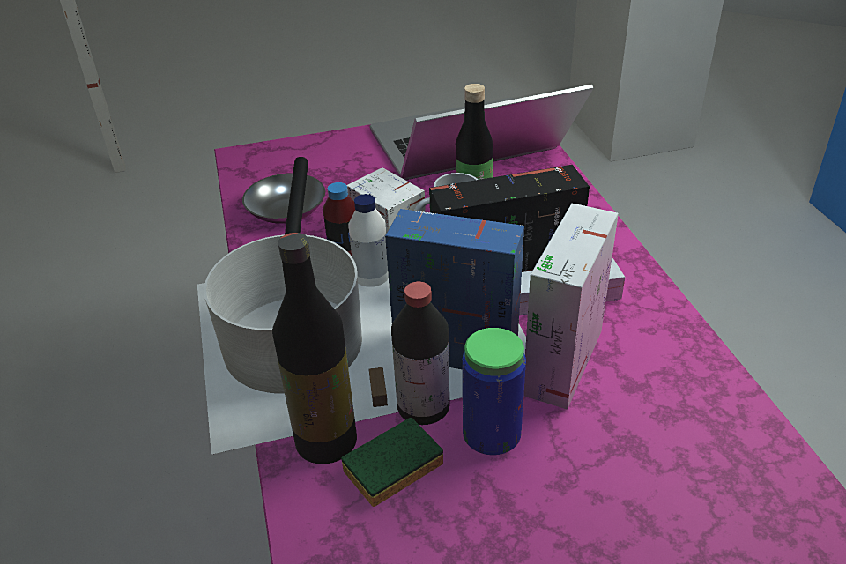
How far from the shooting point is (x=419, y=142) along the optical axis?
1.330 m

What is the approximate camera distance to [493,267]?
3.115 feet

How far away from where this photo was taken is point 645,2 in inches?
98.55

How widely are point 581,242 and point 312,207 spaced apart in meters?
0.575

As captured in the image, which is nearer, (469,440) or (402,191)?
(469,440)

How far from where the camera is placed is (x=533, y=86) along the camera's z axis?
3.340m

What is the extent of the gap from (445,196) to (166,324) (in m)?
1.381

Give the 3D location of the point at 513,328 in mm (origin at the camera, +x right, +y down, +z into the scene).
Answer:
(115, 59, 1023)

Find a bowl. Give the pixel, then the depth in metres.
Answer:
(276, 196), 1.410 metres

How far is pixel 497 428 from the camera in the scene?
3.030ft

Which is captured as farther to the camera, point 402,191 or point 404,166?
point 404,166

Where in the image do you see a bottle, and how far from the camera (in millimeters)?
(338,215), 1220 millimeters

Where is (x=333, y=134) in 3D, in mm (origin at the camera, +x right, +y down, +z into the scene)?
(-178, -293, 1594)

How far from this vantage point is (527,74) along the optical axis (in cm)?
343.5

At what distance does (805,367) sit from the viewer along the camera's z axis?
80.31 inches

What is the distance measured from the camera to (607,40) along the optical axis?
2.689 m

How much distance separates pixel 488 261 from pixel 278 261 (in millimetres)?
352

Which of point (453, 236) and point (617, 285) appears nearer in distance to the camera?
point (453, 236)

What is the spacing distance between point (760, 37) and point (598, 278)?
3.182 meters
